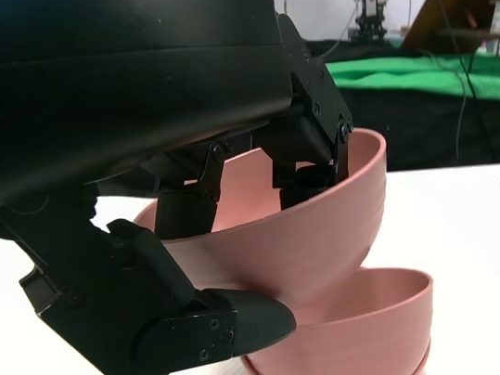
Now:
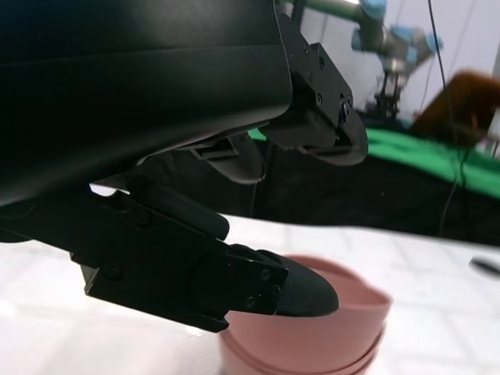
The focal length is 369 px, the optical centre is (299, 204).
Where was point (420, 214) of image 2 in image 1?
[432, 140]
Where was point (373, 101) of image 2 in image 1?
[355, 27]
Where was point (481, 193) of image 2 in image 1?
[495, 102]
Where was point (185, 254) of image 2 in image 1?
on the gripper
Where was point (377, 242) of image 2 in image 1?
[394, 186]
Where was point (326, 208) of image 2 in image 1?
hidden
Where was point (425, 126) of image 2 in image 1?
[418, 40]
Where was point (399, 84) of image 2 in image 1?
[380, 1]
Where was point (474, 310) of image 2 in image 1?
out of view
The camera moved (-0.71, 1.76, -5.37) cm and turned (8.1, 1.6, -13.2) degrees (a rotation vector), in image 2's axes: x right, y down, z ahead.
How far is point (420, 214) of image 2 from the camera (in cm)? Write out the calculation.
In image 1: (432, 140)
Lens distortion: small
Corrected for the turn = (432, 140) rotated by (-8.1, -1.6, 13.2) degrees = (424, 223)
Shift in y = 223 - 214 = 9 px, too small to triangulate
Estimated depth: about 86.5 cm
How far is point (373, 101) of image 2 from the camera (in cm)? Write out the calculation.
In image 1: (355, 27)
Lens distortion: small
Corrected for the turn = (355, 27) rotated by (-8.1, -1.6, 13.2) degrees = (373, 103)
Shift in y = 103 - 101 = 2 px, too small to triangulate
Estimated depth: about 133.2 cm
